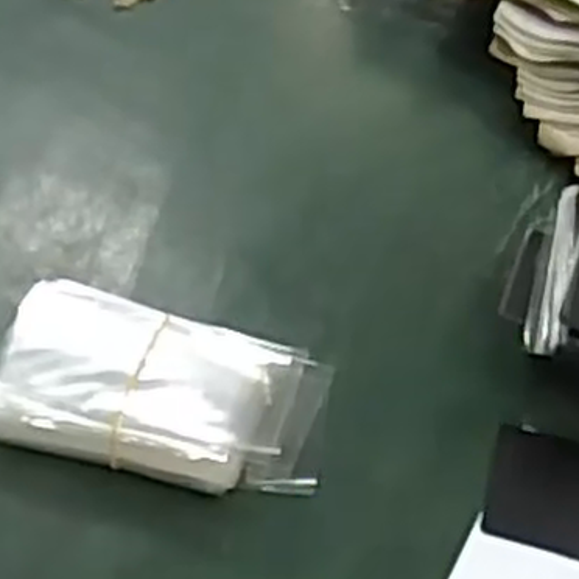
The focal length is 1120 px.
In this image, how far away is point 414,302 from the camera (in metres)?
0.493

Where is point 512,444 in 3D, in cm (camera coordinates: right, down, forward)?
(9.3, 6.4, 46.4)

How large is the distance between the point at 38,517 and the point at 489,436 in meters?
0.180

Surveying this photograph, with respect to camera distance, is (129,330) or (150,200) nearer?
(129,330)

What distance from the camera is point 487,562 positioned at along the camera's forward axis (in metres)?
0.426

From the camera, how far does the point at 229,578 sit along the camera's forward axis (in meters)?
0.411

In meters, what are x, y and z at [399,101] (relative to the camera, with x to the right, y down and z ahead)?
(0.058, -0.100, 0.591)

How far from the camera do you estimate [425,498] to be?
1.433 ft

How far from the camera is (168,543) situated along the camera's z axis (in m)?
0.417

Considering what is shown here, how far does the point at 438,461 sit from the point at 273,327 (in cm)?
8.8

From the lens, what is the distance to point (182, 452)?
1.407 feet

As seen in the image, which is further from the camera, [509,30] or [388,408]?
[509,30]

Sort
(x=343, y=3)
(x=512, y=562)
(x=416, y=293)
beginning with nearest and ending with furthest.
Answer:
(x=512, y=562) < (x=416, y=293) < (x=343, y=3)

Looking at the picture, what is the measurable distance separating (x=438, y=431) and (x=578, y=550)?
70 millimetres

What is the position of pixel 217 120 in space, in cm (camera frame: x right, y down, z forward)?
(-3.7, -8.6, 57.0)

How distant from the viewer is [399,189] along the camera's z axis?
1.774 ft

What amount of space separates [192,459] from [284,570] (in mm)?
53

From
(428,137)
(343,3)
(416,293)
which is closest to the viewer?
(416,293)

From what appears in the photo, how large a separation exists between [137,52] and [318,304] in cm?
20.6

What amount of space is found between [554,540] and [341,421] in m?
0.095

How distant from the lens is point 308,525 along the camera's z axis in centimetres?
42.6

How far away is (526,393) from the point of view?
1.561ft
